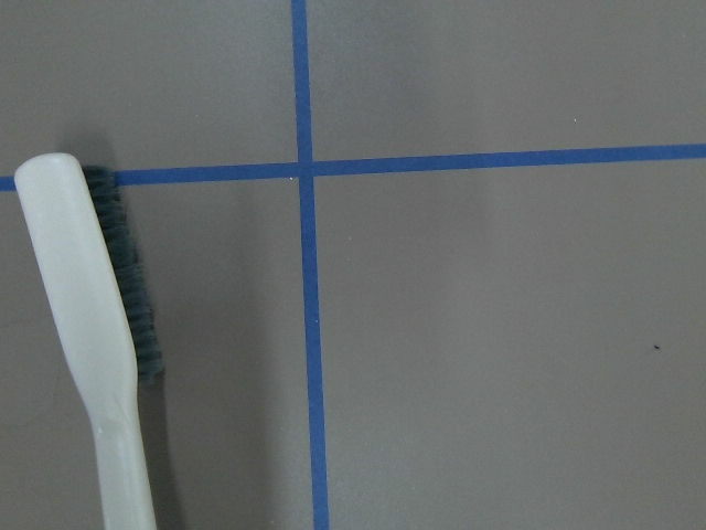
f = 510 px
Operator: Where along the depth axis is pixel x=301, y=459, counting from the camera?
(a) 56.9 centimeters (b) 20.0 centimeters (c) 96.1 centimeters (d) 33.7 centimeters
Robot: d
Operator: Not the pixel distance, the real one: how far is pixel x=403, y=199 from pixel x=55, y=45?
(a) 57.4 centimeters (b) 25.7 centimeters (c) 38.4 centimeters
Robot: b
Operator: Estimate the distance that separates pixel x=349, y=403 and pixel x=397, y=96.
(a) 60.0 centimeters (b) 35.4 centimeters (c) 21.0 centimeters
Robot: c
Operator: Less than 70 centimeters from the camera: is that where pixel x=403, y=199 is?
(a) No (b) Yes
Robot: b
Operator: Report the depth value at pixel x=349, y=403.
(a) 33.9 centimeters (b) 15.7 centimeters (c) 23.1 centimeters
Robot: a
Operator: Find the distance between pixel x=456, y=506 and the camera.
(a) 11.7 centimeters (b) 19.9 centimeters (c) 33.8 centimeters (d) 57.5 centimeters
Robot: c
